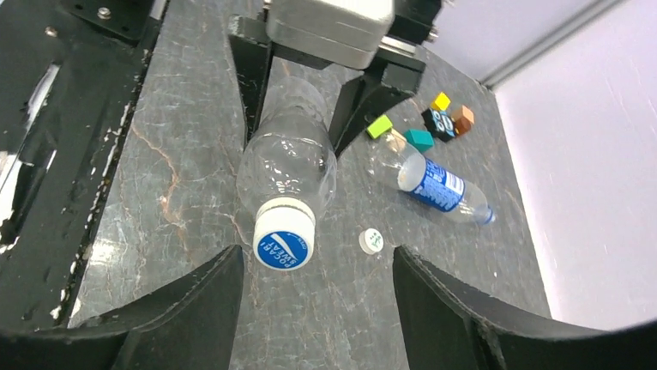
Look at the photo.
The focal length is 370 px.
With respect to the gripper's fingertips, which is farther: the label or the small white cap at (x=370, y=238)? Answer: the label
Is the bottle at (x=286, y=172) located right or left of the gripper in the camera view? Answer: left
If you start at the small white cap at (x=370, y=238) and move toward the bottle in the picture, do you go down or up? Answer: up
Measured from the camera, is the bottle closer or farther than the small white cap at (x=370, y=238)? Answer: closer
